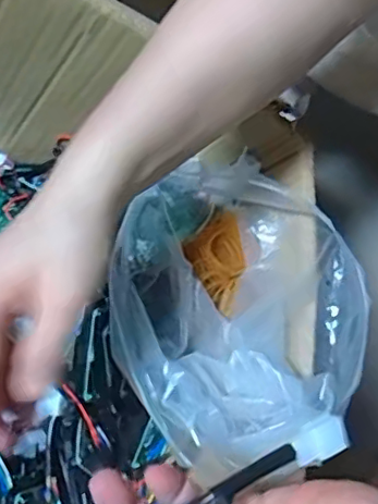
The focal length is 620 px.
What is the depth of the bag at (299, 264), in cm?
45.0
